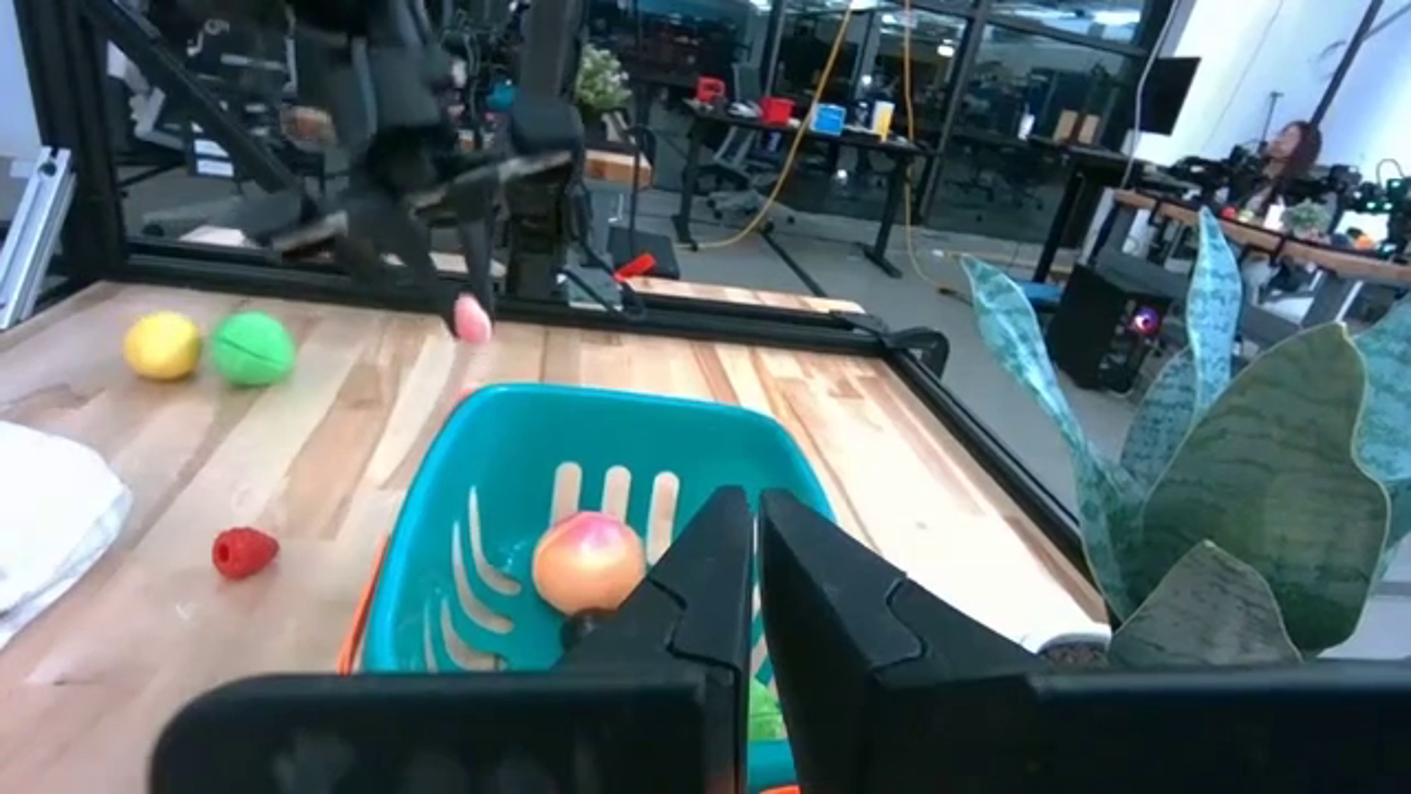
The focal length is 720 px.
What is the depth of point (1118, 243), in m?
3.645
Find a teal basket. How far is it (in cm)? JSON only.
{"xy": [545, 453], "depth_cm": 45.5}
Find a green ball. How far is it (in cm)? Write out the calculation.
Pixel: (252, 342)
Edge pixels: (252, 312), (252, 384)
Apparent span = 384 - 312 = 72 px
True span ≈ 6.0 cm
Distance = focal length × true span / apparent span = 720 × 6.0 / 72 = 60.0 cm
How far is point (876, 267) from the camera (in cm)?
371.2
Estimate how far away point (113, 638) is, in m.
0.373
